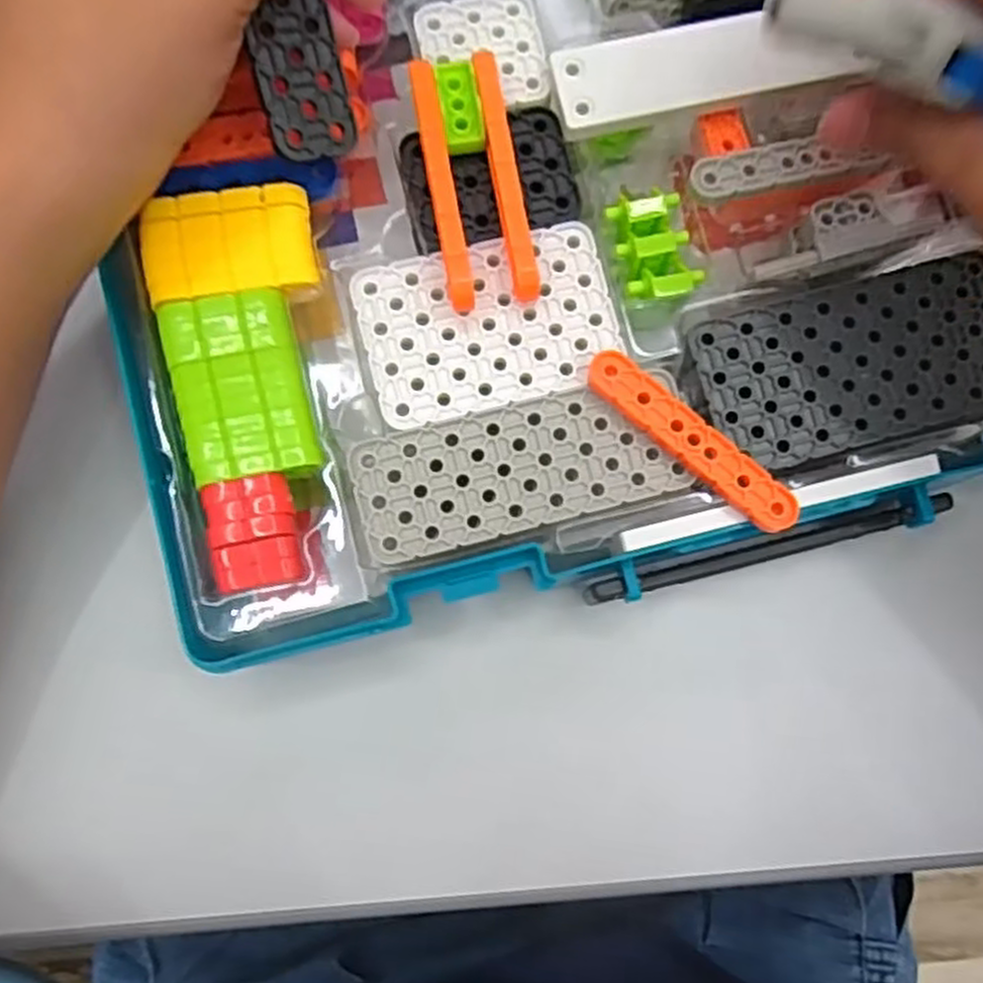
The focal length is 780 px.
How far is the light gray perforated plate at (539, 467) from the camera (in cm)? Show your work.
Edges: (361, 537), (672, 460)
Physical size ≈ 9.5 cm
Apparent size = √((672 - 361)² + (537 - 460)²) = 320 px
Distance = focal length × physical size / apparent size = 780 × 9.5 / 320 = 23.2 cm
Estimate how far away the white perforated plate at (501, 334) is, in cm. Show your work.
Edges: (359, 355), (612, 302)
Physical size ≈ 7.8 cm
Apparent size = √((612 - 359)² + (355 - 302)²) = 258 px
Distance = focal length × physical size / apparent size = 780 × 7.8 / 258 = 23.6 cm
